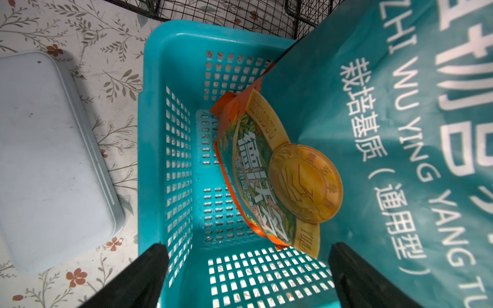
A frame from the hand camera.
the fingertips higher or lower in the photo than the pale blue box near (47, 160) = lower
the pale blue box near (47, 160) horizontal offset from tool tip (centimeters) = 20.0 to the left
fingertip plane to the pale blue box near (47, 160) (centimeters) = 9.0
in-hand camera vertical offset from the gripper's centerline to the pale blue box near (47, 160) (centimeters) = 0.3 up
